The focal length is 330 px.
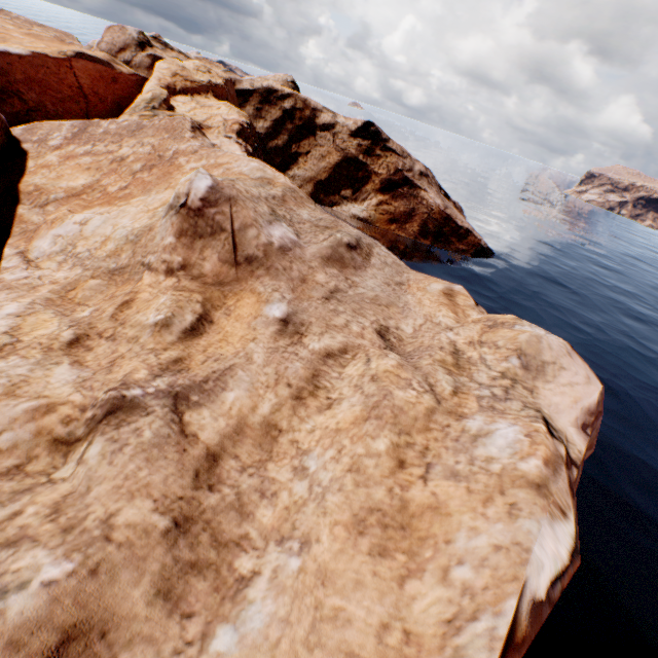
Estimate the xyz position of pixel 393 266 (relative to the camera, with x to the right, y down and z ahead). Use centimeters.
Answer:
(255, -247, 1304)

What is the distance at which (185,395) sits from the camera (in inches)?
307

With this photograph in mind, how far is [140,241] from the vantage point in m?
11.4

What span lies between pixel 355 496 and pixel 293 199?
11.4 m

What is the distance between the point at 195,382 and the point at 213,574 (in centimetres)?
402

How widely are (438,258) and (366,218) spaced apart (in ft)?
31.9

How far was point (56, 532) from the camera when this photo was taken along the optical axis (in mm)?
5332

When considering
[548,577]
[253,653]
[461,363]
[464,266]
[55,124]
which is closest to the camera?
[253,653]

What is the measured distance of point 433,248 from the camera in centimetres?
3866

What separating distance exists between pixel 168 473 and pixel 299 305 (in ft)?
18.8

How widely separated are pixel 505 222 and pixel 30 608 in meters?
71.7

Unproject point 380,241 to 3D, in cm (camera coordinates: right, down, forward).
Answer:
(566, -958, 3584)

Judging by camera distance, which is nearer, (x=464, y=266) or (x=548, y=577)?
(x=548, y=577)

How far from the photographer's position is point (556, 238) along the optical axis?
62.6m

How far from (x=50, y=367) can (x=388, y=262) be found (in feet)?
36.3

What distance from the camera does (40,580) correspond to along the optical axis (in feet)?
15.3

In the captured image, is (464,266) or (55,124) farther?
(464,266)

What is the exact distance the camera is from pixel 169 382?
8000 mm

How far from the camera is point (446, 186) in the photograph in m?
75.4

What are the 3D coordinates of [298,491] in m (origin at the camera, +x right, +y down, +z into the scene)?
(-0.62, 3.34, 6.75)

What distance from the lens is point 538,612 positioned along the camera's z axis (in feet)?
16.7

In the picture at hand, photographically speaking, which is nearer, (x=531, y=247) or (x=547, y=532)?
(x=547, y=532)

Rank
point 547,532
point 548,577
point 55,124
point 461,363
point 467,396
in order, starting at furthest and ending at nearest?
point 55,124 → point 461,363 → point 467,396 → point 547,532 → point 548,577
